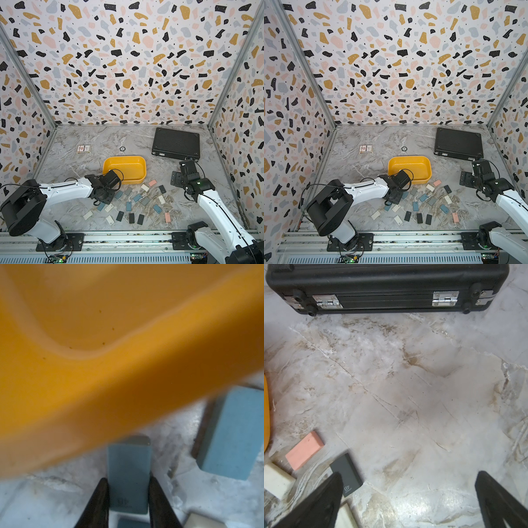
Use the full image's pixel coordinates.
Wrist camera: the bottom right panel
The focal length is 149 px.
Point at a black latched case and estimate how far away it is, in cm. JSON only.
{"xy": [384, 284], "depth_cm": 18.0}
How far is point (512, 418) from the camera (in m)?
0.200
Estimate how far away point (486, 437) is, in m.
0.199
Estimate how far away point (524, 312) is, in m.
0.221
